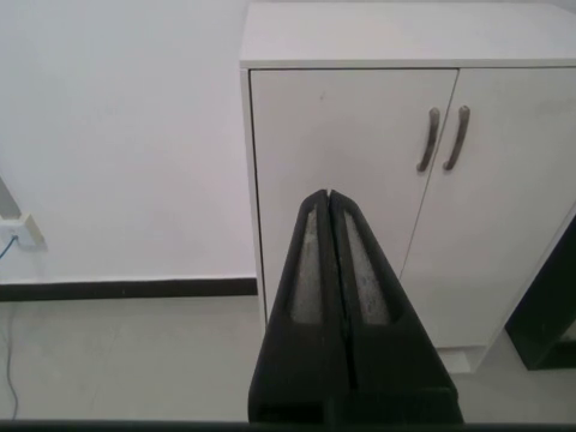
Prompt: Guess how far the spot at [363, 148] is from the lens. Measure in cm.
Response: 43.6 cm

Prompt: Find the depth of the spot at [193, 18]. Measure in cm.
Response: 57.1 cm

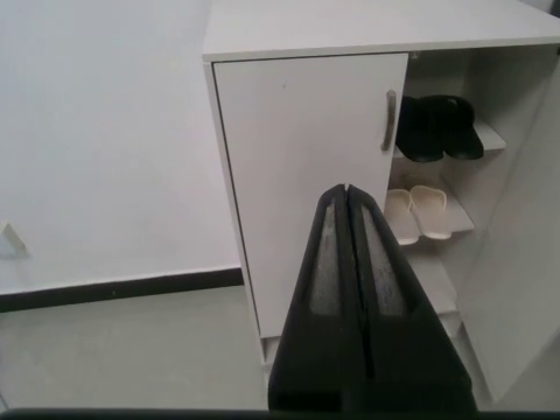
Prompt: Guess how far the spot at [173, 18] is from the lens. Measure in cm.
Response: 58.5 cm

Prompt: Find the depth of the spot at [208, 384]. Measure in cm.
Response: 81.9 cm

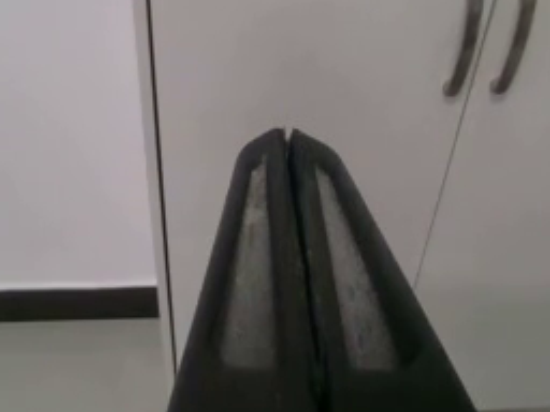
Prompt: Guess how far the spot at [157, 43] is from the lens. Measure in cm.
Response: 41.1 cm

Prompt: Find the depth of the spot at [254, 80]. Measure in cm.
Response: 44.1 cm

